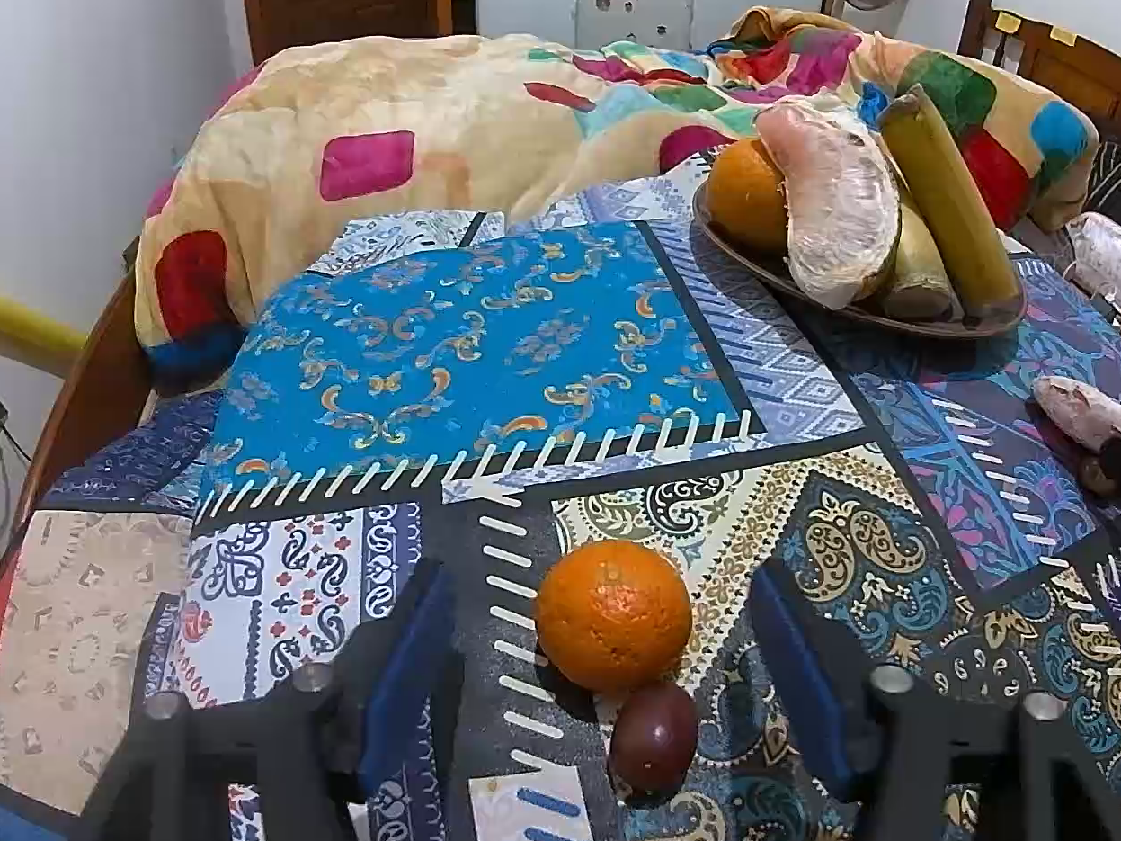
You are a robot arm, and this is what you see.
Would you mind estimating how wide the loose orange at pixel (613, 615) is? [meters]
0.036 m.
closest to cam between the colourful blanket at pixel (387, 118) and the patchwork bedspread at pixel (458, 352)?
The patchwork bedspread.
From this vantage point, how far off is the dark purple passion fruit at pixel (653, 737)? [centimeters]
10.5 cm.
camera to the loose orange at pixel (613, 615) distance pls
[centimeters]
11.4 cm.
